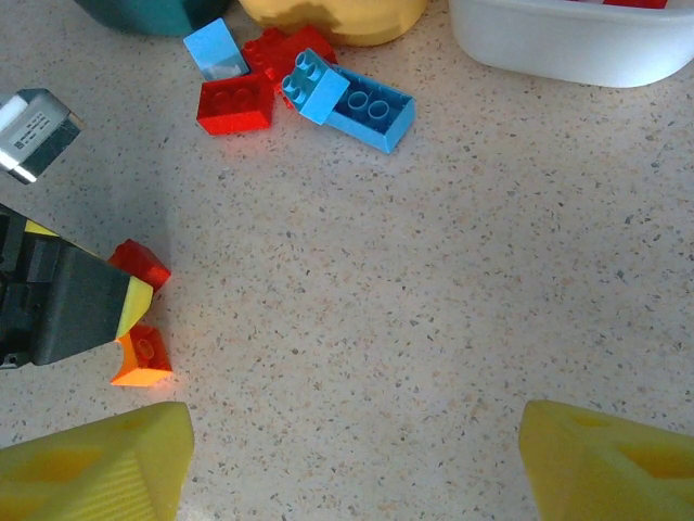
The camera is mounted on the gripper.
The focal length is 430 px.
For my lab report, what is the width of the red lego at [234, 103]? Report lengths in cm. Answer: 5.2 centimeters
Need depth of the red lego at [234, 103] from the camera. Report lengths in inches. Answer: 11.4 inches
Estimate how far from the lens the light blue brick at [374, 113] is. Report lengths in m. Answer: 0.266 meters
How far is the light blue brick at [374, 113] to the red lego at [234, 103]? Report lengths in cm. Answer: 9.8 centimeters
